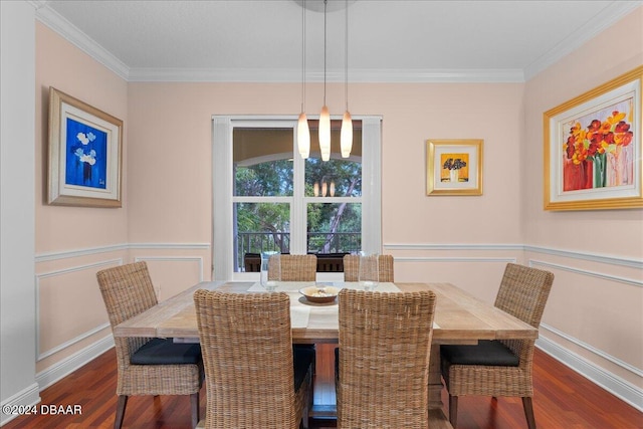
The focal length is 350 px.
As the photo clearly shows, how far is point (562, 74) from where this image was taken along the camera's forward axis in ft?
9.98

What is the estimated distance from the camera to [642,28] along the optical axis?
228 cm

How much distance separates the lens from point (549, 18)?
262 cm

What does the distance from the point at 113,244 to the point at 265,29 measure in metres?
2.42

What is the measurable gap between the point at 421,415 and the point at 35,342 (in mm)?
2577

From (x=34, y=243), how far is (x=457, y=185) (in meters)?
3.59

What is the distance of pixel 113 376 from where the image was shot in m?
2.69

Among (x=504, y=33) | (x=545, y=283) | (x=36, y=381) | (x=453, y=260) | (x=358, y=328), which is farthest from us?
(x=453, y=260)

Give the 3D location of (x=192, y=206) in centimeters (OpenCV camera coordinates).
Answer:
(-133, -8, 360)

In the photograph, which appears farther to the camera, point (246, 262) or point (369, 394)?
point (246, 262)

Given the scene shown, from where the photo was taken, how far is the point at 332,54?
10.4 ft

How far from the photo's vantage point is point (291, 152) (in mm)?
3754

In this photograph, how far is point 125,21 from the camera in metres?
2.66

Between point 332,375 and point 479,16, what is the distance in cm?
290

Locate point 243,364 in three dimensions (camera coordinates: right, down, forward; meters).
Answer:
(-0.31, 0.60, 1.40)

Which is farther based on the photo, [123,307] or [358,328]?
[123,307]

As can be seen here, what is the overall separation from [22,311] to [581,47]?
4484mm

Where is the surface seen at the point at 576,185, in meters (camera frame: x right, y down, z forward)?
(2.06, -0.24, 2.82)

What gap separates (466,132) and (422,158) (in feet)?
1.73

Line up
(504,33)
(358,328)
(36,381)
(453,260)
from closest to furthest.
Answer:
(358,328)
(36,381)
(504,33)
(453,260)

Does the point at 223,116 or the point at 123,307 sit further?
the point at 223,116

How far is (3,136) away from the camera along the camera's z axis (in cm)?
208

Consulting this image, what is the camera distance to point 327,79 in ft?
11.7
